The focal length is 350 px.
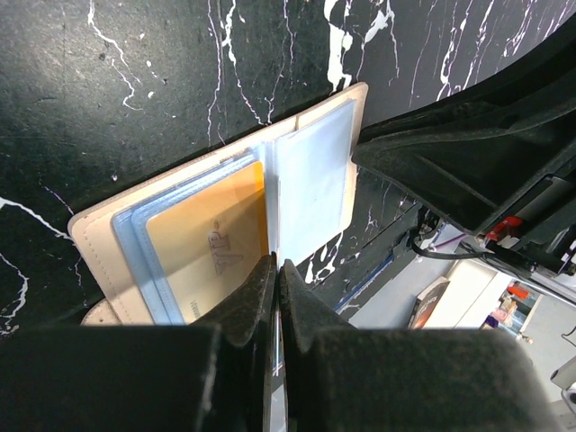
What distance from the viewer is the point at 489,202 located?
17.5 centimetres

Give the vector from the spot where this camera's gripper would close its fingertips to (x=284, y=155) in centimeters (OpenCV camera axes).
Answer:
(0.3, -4.9, 1.8)

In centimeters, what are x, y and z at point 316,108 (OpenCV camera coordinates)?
(1.6, -5.2, 16.7)

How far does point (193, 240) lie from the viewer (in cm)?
14.7

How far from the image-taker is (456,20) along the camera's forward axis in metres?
0.234

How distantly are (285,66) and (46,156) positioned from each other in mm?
94

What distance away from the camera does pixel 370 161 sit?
19.9 cm

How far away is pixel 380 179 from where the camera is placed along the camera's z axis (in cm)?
27.5

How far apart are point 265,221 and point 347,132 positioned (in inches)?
2.73

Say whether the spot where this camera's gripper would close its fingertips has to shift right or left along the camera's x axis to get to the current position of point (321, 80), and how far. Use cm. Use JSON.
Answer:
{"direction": "right", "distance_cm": 2.1}

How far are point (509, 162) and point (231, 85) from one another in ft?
0.427

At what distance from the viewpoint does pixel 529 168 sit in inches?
6.17

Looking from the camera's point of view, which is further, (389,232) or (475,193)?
(389,232)

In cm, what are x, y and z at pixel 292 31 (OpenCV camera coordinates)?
(0.4, -7.3, 13.7)

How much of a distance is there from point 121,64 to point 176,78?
0.061 feet

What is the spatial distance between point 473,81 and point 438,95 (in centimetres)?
7.3

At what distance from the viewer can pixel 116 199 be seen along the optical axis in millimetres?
116

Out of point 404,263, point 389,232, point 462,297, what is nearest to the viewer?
point 389,232

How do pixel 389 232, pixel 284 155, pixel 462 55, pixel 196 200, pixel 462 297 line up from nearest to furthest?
pixel 196 200, pixel 284 155, pixel 462 55, pixel 389 232, pixel 462 297

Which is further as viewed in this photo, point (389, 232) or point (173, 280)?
point (389, 232)

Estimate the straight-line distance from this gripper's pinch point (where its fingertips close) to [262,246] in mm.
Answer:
39

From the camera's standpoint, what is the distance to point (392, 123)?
198 millimetres

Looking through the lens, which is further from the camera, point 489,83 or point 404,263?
point 404,263

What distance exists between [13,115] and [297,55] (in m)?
0.103

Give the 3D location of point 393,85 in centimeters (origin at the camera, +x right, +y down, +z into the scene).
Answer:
(6.9, -8.2, 21.6)

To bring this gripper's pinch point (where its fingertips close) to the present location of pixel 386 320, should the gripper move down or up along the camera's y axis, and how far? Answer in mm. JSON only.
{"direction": "down", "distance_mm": 155}

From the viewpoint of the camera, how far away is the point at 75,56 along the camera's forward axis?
9.0 centimetres
